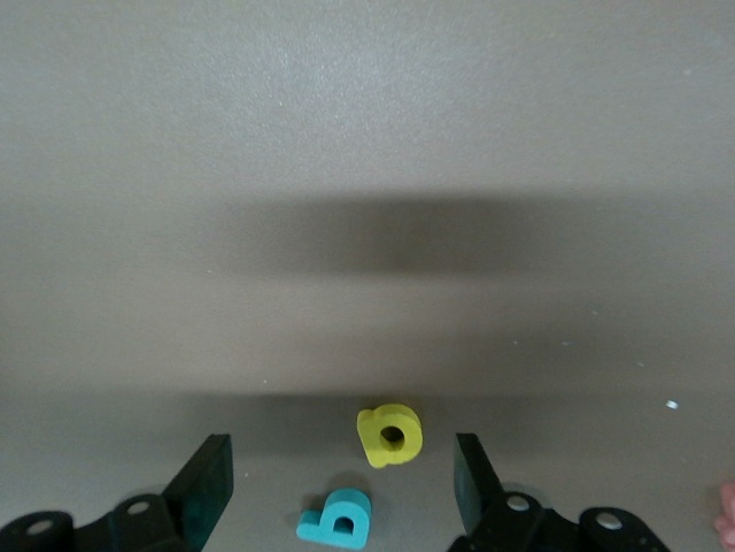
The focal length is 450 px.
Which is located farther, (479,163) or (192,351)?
(192,351)

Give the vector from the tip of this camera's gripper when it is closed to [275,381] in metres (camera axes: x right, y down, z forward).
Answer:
(-0.030, -0.021, 0.021)

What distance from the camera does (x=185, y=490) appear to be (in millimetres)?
117

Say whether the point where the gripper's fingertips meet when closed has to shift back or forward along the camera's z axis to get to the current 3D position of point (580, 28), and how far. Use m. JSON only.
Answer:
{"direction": "back", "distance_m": 0.021}

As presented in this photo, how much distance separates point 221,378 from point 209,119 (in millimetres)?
103

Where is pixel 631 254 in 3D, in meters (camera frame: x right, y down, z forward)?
(0.096, -0.010, 0.163)

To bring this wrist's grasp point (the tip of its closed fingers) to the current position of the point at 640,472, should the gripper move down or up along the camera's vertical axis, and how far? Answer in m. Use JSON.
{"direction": "down", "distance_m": 0.019}

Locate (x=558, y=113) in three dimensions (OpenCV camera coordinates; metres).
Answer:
(0.064, -0.057, 0.151)

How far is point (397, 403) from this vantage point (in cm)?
18.5

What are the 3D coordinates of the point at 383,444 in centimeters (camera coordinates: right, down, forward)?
(0.5, 6.8, 18.6)

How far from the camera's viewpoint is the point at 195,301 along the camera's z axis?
0.581 ft

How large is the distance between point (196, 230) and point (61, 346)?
8.1 centimetres

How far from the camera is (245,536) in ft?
0.683

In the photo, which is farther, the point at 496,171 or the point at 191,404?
the point at 191,404

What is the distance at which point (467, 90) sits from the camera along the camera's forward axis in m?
0.150

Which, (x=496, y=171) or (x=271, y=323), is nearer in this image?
(x=496, y=171)

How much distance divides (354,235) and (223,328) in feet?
0.216

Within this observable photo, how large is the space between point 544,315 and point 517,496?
0.260ft

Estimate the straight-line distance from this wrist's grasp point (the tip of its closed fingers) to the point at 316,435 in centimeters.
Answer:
3.0

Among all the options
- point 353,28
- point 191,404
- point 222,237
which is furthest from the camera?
point 191,404

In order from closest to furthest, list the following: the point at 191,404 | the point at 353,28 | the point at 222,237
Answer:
the point at 353,28 < the point at 222,237 < the point at 191,404

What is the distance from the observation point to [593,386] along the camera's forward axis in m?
0.178

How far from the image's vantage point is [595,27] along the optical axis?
0.143 meters

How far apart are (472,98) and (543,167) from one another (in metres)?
0.035

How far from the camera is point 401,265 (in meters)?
0.169

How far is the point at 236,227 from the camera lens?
168 millimetres
